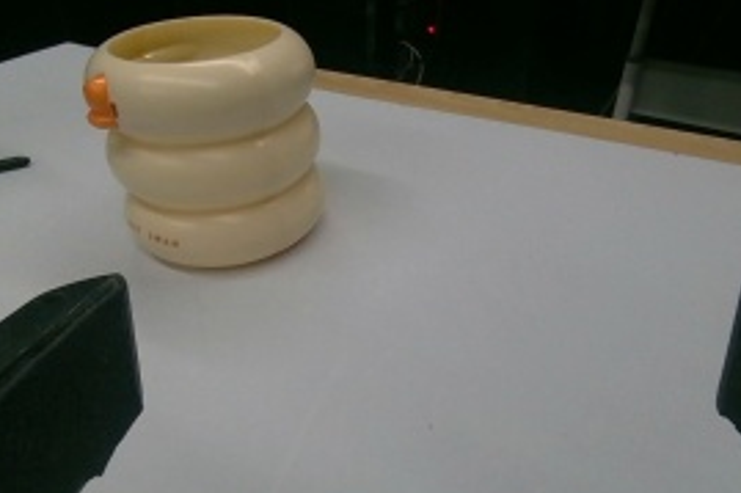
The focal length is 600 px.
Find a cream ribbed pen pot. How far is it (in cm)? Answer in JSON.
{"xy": [196, 81], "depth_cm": 23.4}
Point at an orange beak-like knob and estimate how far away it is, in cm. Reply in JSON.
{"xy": [103, 108], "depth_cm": 24.3}
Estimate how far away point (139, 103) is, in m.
0.236
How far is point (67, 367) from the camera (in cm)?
7.1
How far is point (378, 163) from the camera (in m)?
0.382
